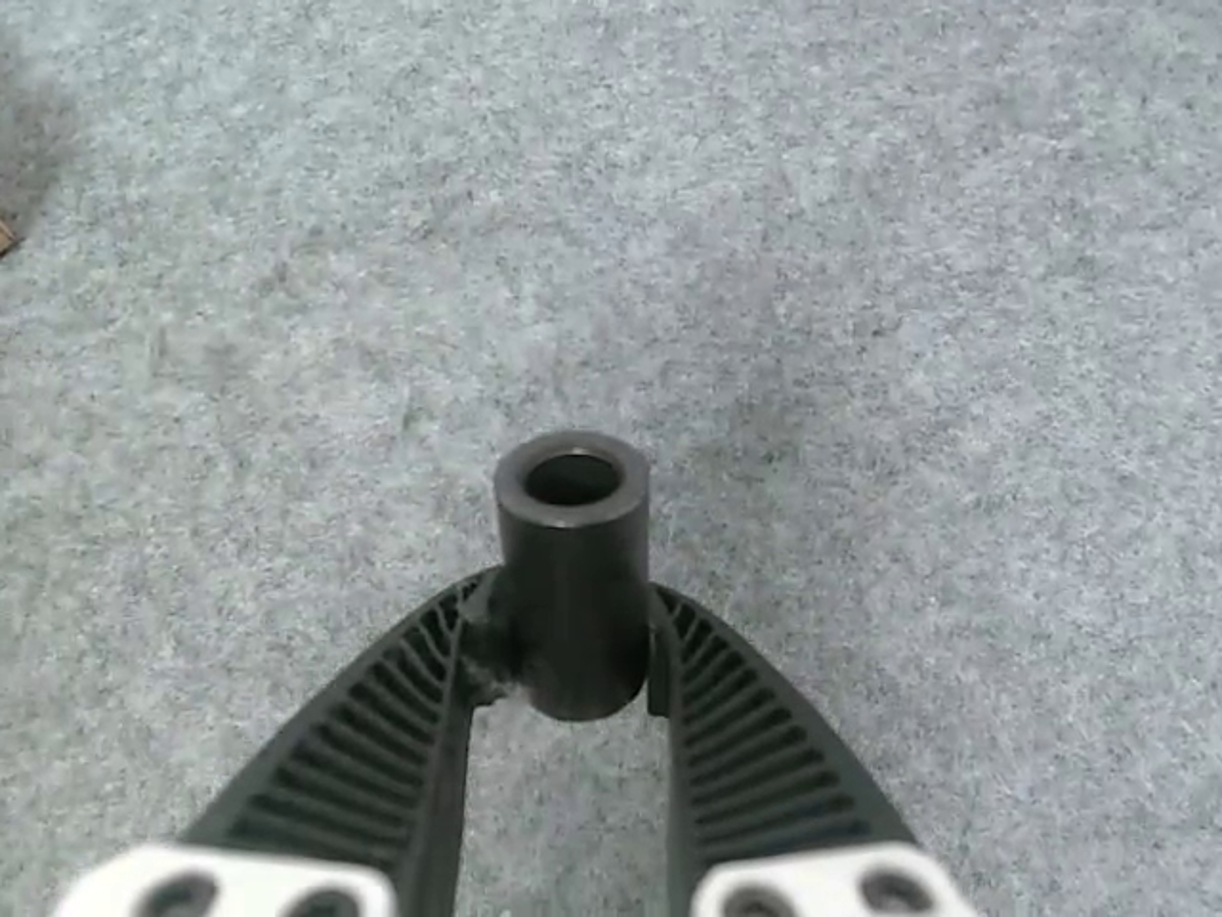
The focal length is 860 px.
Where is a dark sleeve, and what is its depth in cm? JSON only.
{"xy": [571, 554], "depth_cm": 10.9}
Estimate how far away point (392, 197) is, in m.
0.30
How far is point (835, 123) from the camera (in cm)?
30.7
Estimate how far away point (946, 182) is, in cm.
29.6
